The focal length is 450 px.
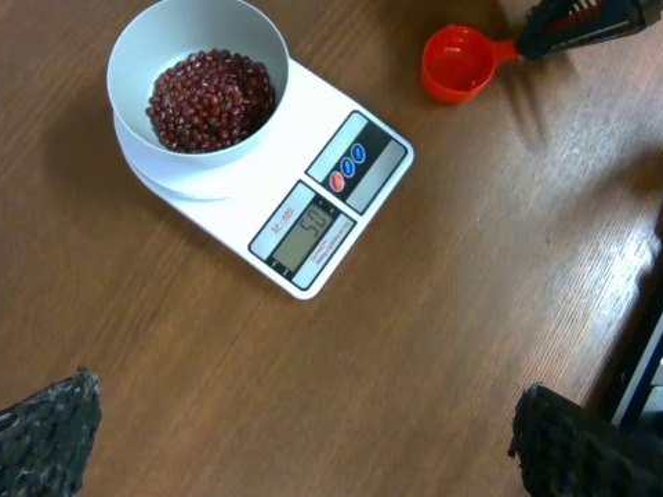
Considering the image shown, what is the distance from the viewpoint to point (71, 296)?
1.116ft

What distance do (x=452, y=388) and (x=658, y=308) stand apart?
170 millimetres

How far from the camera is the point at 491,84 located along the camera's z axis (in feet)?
1.302

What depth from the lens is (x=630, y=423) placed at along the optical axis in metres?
0.328

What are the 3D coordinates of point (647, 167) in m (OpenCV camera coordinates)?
(0.268, -0.069, 0.389)

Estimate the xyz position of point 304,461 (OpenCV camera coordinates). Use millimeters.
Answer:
(-20, 156, 325)

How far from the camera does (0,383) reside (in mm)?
324

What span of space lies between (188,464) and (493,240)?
29.0 cm

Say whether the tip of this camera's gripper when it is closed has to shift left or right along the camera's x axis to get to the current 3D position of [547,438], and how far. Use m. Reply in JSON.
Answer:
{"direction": "right", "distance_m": 0.047}

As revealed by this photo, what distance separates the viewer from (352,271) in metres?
0.356

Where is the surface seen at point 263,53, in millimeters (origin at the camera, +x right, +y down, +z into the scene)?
(-51, -143, 327)

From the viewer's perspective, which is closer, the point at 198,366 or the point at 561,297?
the point at 198,366

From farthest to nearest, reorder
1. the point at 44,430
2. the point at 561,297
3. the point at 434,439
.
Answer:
the point at 561,297
the point at 434,439
the point at 44,430

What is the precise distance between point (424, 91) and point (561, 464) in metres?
0.356

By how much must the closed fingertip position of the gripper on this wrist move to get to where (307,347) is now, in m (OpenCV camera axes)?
(-0.014, 0.041, 0.247)

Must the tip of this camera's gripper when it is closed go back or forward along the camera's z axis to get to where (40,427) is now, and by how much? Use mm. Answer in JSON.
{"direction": "back", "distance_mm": 22}

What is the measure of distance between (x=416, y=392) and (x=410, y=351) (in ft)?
0.101

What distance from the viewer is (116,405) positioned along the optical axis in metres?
0.325

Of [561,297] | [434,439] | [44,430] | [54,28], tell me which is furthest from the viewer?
[54,28]

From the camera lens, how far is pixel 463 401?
1.119 ft

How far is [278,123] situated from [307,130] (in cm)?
2.5

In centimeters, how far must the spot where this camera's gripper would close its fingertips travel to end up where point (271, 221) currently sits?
25.3

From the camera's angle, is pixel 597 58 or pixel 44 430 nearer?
pixel 44 430

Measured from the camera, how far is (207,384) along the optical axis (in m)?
0.332

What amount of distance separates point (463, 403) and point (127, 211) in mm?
303

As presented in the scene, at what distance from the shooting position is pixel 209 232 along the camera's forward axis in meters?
0.334

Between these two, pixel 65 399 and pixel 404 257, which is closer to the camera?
pixel 65 399
